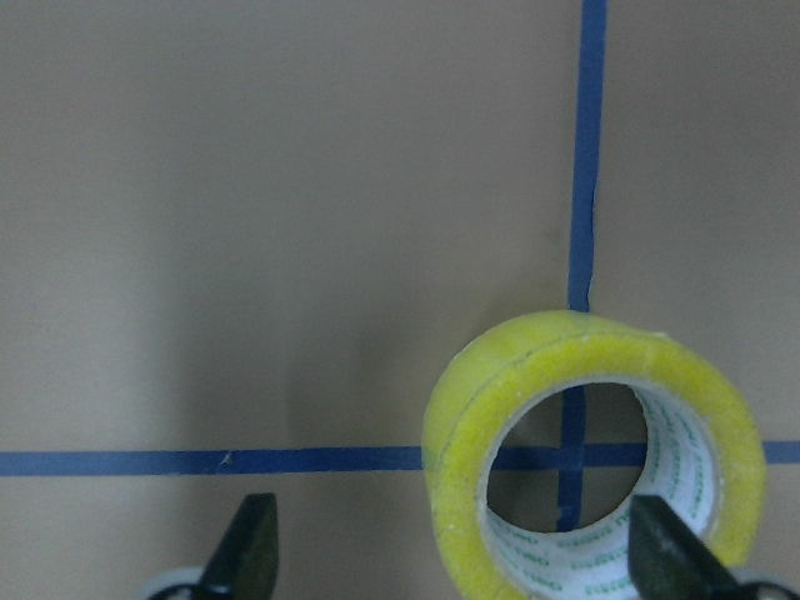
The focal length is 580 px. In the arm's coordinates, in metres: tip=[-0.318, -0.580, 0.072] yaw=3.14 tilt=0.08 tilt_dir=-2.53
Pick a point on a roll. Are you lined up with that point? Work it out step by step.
Roll: pixel (704, 463)
Spot straight below the gripper: (436, 473)
Offset right in the picture: about 0.095 m
Offset up in the picture: about -0.004 m
Picture right, in the arm's axes = (cos(yaw), sin(yaw)) = (cos(3.14), sin(3.14)) = (-1.000, 0.002)
Picture up, in the arm's axes = (-sin(yaw), cos(yaw)) = (-0.002, -1.000)
Move = offset right * picture right + offset up * picture up = 0.095 * (-1.000, 0.002) + (-0.004) * (-0.002, -1.000) = (-0.095, 0.004) m
New position = tip + move = (-0.318, -0.580) + (-0.095, 0.004) = (-0.413, -0.576) m
Length of the move = sqrt((-0.095)^2 + 0.004^2) = 0.095 m
Lined up (within 0.02 m)? 0.095 >= 0.02, so no
